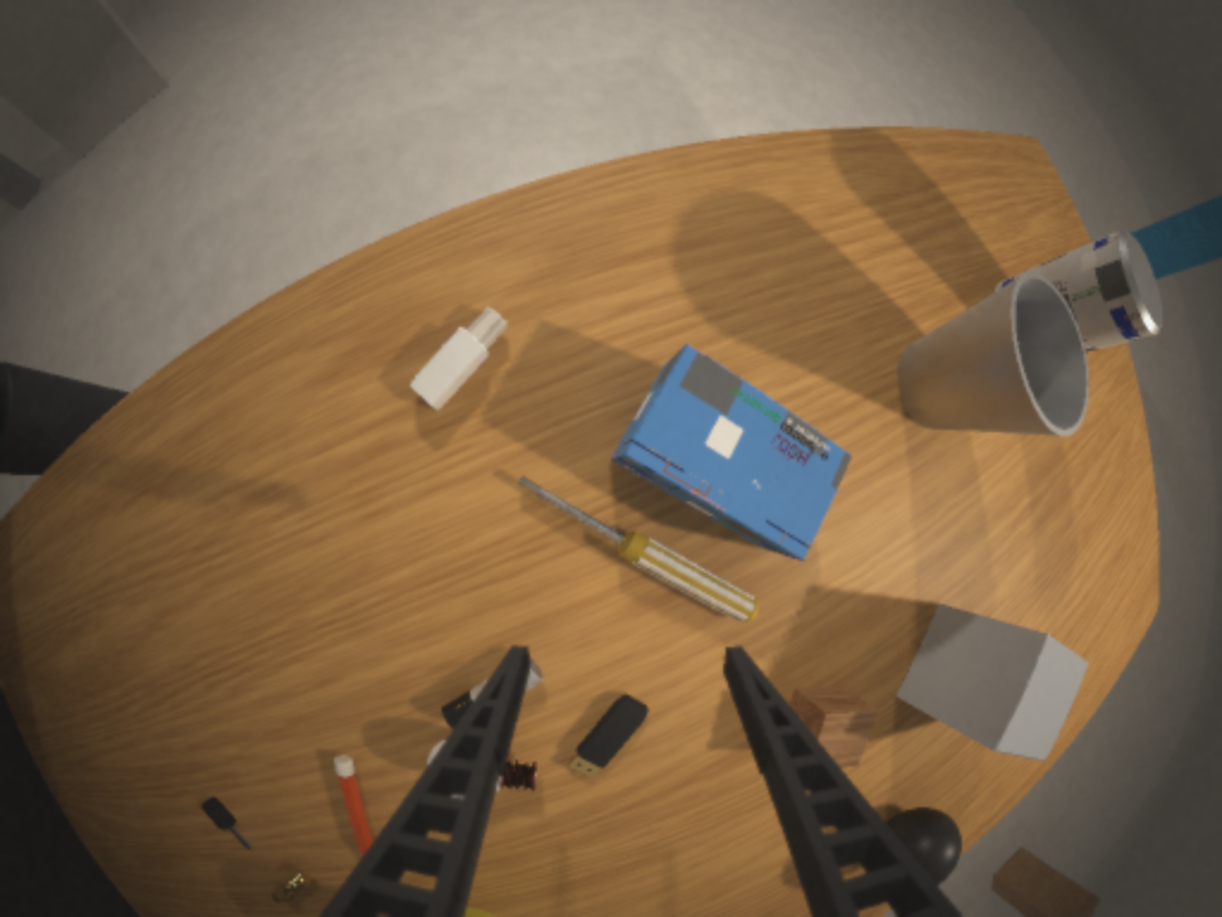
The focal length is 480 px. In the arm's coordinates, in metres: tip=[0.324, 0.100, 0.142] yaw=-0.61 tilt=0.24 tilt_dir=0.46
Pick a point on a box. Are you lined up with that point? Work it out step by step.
Box: pixel (733, 454)
Going straight down, the gripper lands at: (593, 582)
Offset right in the image ≈ 0.050 m
Offset up in the image ≈ 0.057 m
Image right, in the arm's axes = (cos(yaw), sin(yaw)) = (cos(-0.61), sin(-0.61)) = (0.820, -0.573)
Image up, in the arm's axes = (-sin(yaw), cos(yaw)) = (0.573, 0.820)
Move = offset right · image right + offset up · image up = 0.050 · (0.820, -0.573) + 0.057 · (0.573, 0.820) = (0.074, 0.018) m
Target = tip + move = (0.324, 0.100) + (0.074, 0.018) = (0.398, 0.118) m
Distance to move = √(0.074² + 0.018²) = 0.076 m
Lined up (within 0.02 m)? 0.076 ≥ 0.02, so no
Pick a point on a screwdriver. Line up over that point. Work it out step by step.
Screwdriver: pixel (662, 562)
Going straight down, the gripper lands at: (593, 582)
Offset right in the image ≈ 0.029 m
Offset up in the image ≈ 0.011 m
Image right, in the arm's axes = (cos(yaw), sin(yaw)) = (cos(-0.61), sin(-0.61)) = (0.820, -0.573)
Image up, in the arm's axes = (-sin(yaw), cos(yaw)) = (0.573, 0.820)
Move = offset right · image right + offset up · image up = 0.029 · (0.820, -0.573) + 0.011 · (0.573, 0.820) = (0.030, -0.008) m
Target = tip + move = (0.324, 0.100) + (0.030, -0.008) = (0.354, 0.092) m
Distance to move = √(0.030² + (-0.008)²) = 0.031 m
Lined up before moving (within 0.02 m)? 0.031 ≥ 0.02, so no
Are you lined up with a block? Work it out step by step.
Block: pixel (836, 722)
Going straight down, the gripper lands at: (593, 582)
Offset right in the image ≈ 0.115 m
Offset up in the image ≈ -0.071 m
Image right, in the arm's axes = (cos(yaw), sin(yaw)) = (cos(-0.61), sin(-0.61)) = (0.820, -0.573)
Image up, in the arm's axes = (-sin(yaw), cos(yaw)) = (0.573, 0.820)
Move = offset right · image right + offset up · image up = 0.115 · (0.820, -0.573) + (-0.071) · (0.573, 0.820) = (0.054, -0.124) m
Target = tip + move = (0.324, 0.100) + (0.054, -0.124) = (0.378, -0.024) m
Distance to move = √(0.054² + (-0.124)²) = 0.135 m
Lined up (within 0.02 m)? 0.135 ≥ 0.02, so no
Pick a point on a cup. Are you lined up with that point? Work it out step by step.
Cup: pixel (989, 371)
Going straight down, the gripper lands at: (593, 582)
Offset right in the image ≈ 0.164 m
Offset up in the image ≈ 0.095 m
Image right, in the arm's axes = (cos(yaw), sin(yaw)) = (cos(-0.61), sin(-0.61)) = (0.820, -0.573)
Image up, in the arm's axes = (-sin(yaw), cos(yaw)) = (0.573, 0.820)
Move = offset right · image right + offset up · image up = 0.164 · (0.820, -0.573) + 0.095 · (0.573, 0.820) = (0.189, -0.016) m
Target = tip + move = (0.324, 0.100) + (0.189, -0.016) = (0.513, 0.084) m
Distance to move = √(0.189² + (-0.016)²) = 0.190 m
Lined up (within 0.02 m)? 0.190 ≥ 0.02, so no
